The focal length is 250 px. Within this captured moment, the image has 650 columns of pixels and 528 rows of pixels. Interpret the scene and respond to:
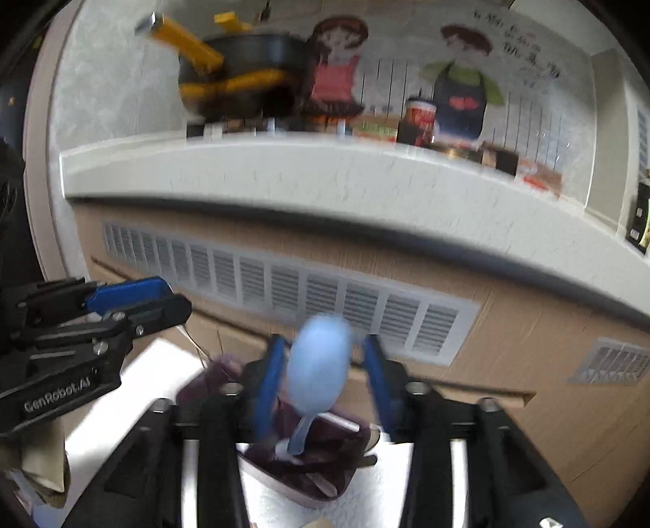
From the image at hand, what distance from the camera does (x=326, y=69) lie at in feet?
1.883

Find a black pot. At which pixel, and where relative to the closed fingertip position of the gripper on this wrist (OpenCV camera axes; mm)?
(244, 77), offset (-138, -379, 186)

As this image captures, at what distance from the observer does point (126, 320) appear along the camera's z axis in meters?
0.091

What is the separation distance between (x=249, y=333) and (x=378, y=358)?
0.817ft

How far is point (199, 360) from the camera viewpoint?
37.5cm

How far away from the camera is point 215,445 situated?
0.180 ft

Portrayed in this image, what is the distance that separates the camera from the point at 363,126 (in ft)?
2.092

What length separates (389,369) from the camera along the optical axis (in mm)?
96

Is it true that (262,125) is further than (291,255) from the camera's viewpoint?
Yes

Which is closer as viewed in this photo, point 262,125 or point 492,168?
point 492,168

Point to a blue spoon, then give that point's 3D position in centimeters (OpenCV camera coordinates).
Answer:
(319, 366), at (-0.2, 5.1, 13.5)

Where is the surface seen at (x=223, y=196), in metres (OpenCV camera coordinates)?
(-0.086, -0.068, 0.195)

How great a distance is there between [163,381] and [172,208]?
272mm

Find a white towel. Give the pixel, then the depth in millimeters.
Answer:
(134, 402), 267 millimeters

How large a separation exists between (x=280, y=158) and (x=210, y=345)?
30.0cm

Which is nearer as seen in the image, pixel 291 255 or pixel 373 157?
pixel 373 157

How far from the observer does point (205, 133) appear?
434mm

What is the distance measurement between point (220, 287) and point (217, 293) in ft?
0.037

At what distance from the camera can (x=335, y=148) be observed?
0.497ft

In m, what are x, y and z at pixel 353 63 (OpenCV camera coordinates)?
(0.090, -0.635, 0.545)
